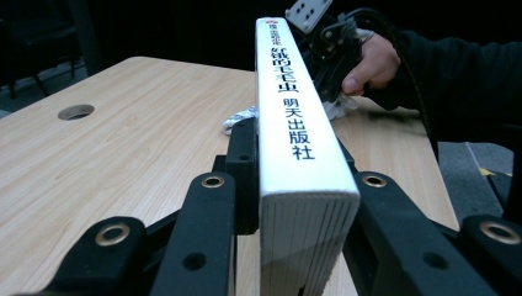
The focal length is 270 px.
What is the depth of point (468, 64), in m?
0.355
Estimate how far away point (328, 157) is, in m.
0.067
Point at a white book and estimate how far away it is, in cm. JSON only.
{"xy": [309, 201], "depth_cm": 5.9}
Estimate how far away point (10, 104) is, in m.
1.644
